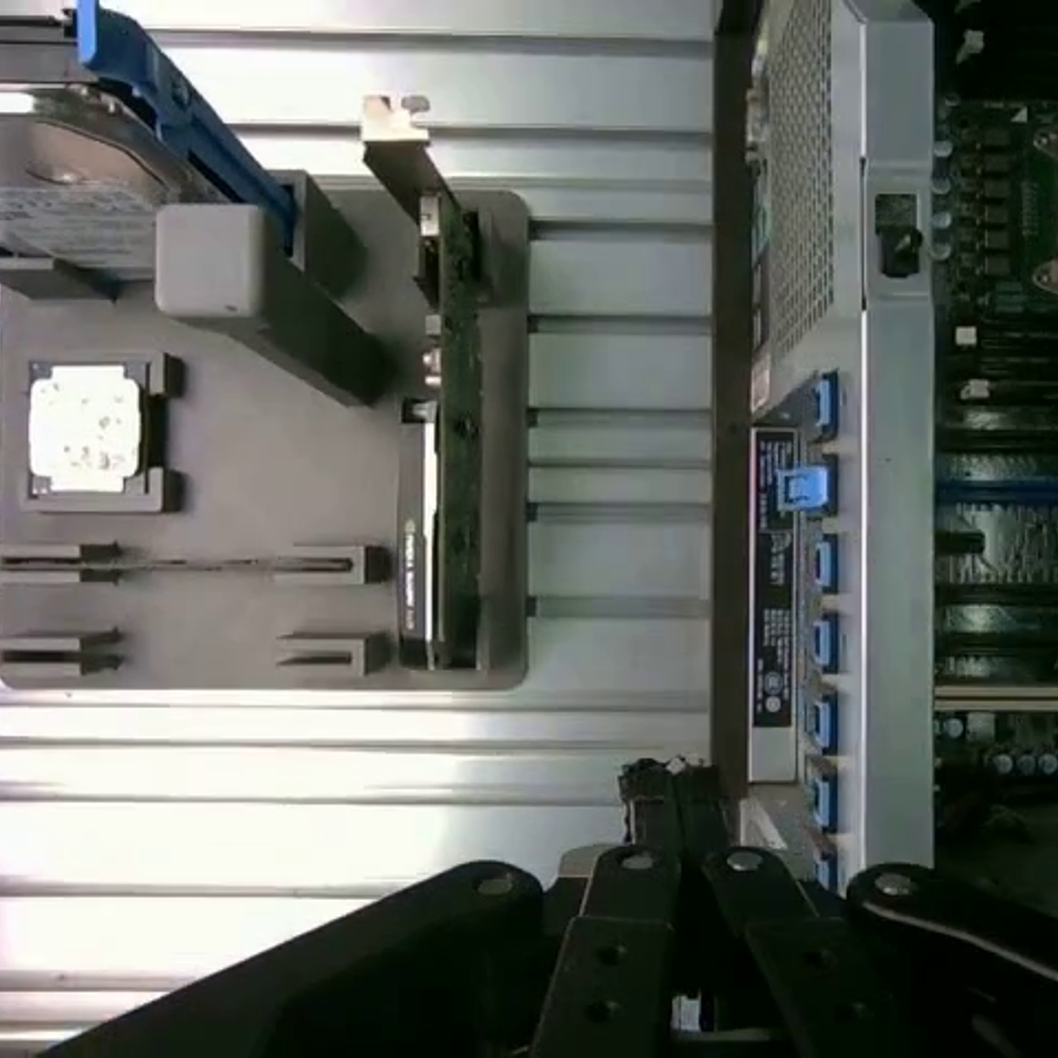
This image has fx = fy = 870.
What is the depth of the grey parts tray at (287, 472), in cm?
35.8
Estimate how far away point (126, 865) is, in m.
0.363
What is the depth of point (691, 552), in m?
0.366
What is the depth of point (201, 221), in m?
0.219
